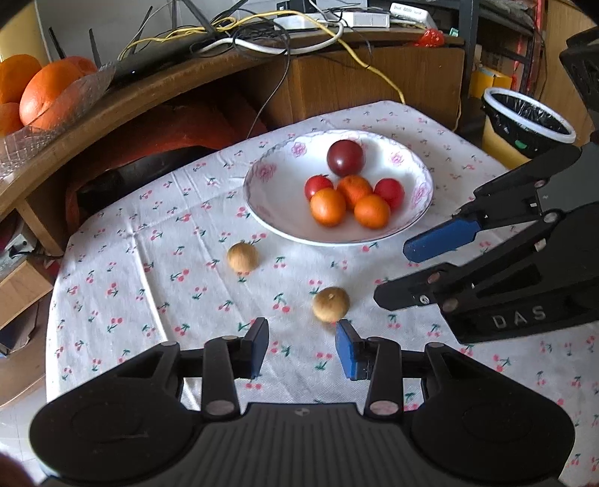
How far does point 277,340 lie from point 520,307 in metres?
0.158

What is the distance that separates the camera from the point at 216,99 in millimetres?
457

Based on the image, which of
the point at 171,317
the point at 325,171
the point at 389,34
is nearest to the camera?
the point at 171,317

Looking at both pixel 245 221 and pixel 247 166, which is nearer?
pixel 245 221

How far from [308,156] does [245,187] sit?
3.85 inches

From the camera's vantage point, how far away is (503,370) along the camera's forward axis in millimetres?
153

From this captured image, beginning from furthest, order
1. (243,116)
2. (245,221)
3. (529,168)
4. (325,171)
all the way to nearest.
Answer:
(243,116), (325,171), (245,221), (529,168)

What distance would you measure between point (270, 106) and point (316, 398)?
1.575 feet

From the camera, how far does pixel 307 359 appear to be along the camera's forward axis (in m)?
0.183

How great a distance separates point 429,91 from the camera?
0.451 m

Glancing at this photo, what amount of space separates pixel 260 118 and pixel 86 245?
0.383 meters

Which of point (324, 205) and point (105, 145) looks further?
point (105, 145)

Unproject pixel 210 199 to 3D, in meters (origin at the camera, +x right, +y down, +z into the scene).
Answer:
(-0.102, -0.068, 0.300)

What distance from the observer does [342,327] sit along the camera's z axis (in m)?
0.136

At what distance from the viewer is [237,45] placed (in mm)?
271

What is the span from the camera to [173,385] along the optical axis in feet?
0.236

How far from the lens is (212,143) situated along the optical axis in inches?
13.80

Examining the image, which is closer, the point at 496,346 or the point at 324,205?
the point at 496,346

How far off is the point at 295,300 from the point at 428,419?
167mm

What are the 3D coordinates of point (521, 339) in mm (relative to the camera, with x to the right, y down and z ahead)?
(176, 64, 163)

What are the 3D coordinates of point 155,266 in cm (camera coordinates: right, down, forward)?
(-14.1, 0.7, 24.6)

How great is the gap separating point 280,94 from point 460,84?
1.424 feet

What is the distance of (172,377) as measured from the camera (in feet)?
0.241
